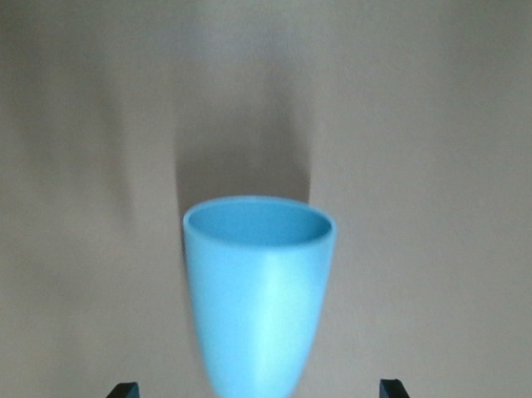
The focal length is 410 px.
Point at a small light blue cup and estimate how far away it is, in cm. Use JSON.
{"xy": [258, 251], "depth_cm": 19.0}
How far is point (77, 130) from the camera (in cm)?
22.7
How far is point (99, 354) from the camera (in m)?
0.263
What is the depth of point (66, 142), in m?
0.228
